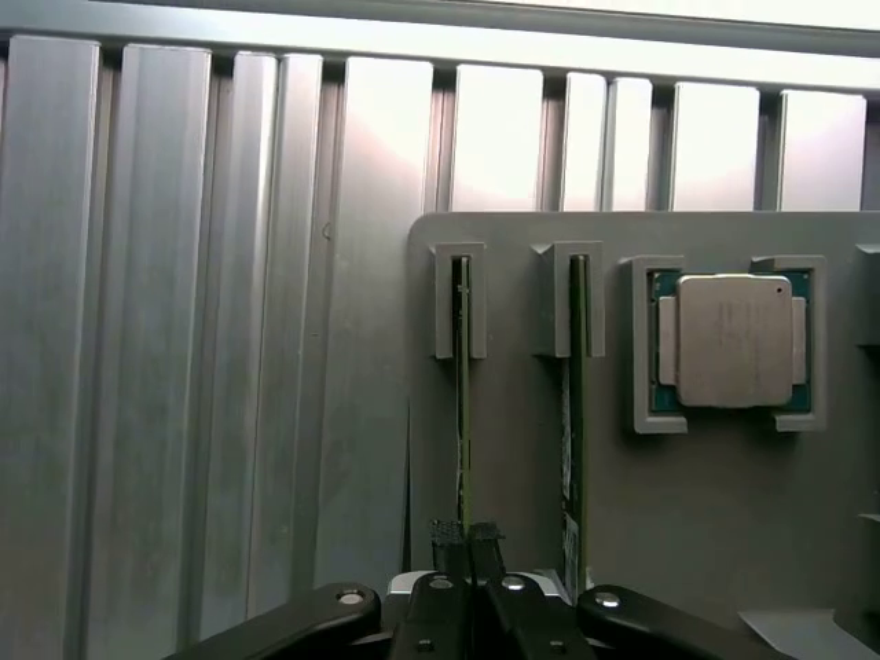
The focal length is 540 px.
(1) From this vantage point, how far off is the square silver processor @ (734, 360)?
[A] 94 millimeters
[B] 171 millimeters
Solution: [B]
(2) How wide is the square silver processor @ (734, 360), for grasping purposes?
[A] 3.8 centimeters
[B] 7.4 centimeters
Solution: [A]
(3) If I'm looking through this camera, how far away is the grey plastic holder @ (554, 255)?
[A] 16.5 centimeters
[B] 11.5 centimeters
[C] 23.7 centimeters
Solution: [A]
